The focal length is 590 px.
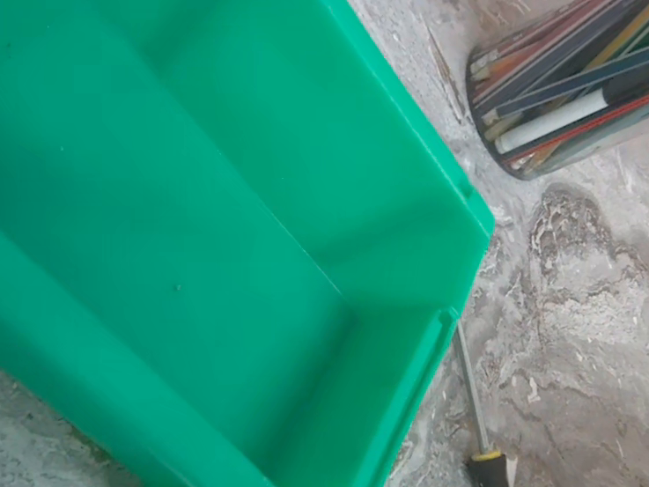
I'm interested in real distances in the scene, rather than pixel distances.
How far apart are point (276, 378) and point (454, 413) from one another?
97 mm

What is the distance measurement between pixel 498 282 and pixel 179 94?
184 millimetres

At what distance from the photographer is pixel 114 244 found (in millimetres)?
197

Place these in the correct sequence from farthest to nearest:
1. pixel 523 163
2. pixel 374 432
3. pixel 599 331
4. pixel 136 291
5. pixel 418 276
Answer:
1. pixel 599 331
2. pixel 523 163
3. pixel 418 276
4. pixel 136 291
5. pixel 374 432

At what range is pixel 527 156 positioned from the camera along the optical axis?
32.7cm

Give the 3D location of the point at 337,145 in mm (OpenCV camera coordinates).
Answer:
(6, -30, 203)

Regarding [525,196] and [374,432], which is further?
[525,196]

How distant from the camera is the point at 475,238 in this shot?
199mm

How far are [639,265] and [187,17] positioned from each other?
0.373m

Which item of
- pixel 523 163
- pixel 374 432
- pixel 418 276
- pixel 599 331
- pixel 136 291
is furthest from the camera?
pixel 599 331

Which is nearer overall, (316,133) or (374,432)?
(374,432)

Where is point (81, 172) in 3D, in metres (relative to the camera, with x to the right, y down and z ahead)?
(-0.073, -0.020, 0.196)

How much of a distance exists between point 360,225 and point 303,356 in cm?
5.2

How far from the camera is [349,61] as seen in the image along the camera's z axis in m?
0.182

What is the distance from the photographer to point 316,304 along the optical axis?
237 mm

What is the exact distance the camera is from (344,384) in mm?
211

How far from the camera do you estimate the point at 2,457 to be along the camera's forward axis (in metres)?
0.165

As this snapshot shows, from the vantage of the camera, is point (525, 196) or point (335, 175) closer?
point (335, 175)

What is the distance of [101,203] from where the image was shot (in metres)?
0.197

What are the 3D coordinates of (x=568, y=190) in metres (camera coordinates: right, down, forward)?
(0.165, -0.033, 0.383)

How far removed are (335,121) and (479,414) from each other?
0.157 metres

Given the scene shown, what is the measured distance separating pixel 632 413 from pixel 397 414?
27.3cm

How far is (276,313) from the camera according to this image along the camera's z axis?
0.225 m
